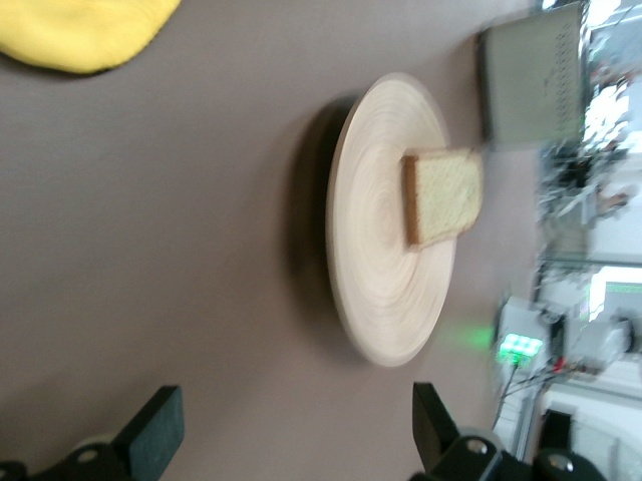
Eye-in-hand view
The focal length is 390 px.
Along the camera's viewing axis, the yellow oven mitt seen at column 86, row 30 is 7.1 inches out.
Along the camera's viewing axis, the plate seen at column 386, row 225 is 17.0 inches out.
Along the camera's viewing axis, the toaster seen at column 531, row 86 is 29.3 inches out.
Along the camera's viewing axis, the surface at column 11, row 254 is 6.8 inches out.
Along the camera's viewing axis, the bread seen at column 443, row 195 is 19.4 inches out.
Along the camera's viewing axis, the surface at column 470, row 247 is 30.8 inches out.
